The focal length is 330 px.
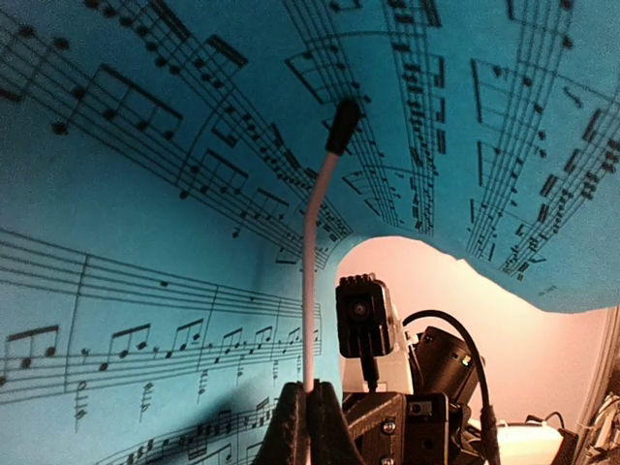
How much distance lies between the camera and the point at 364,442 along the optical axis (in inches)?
6.05

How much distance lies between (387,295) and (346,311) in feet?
0.091

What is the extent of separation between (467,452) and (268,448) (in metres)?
0.262

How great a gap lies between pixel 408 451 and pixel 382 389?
0.153ft

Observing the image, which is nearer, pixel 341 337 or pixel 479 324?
pixel 341 337

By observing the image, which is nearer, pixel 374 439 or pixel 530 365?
pixel 374 439

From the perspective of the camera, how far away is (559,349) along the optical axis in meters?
0.531

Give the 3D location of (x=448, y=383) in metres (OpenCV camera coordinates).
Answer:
(0.115, 0.127, 0.233)

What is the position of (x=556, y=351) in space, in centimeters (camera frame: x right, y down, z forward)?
(53.2, 26.2, 53.2)

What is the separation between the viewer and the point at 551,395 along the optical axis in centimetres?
51.3

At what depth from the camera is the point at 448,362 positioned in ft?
0.782

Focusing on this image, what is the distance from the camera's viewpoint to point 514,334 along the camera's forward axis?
0.559 metres

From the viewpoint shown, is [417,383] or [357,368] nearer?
[357,368]

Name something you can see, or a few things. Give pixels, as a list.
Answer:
- blue music sheet (145,194)

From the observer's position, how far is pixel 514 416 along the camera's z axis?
52.1 cm

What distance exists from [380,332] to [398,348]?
0.027 meters

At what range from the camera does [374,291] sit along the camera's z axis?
200 millimetres

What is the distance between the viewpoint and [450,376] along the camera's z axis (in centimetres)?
23.5
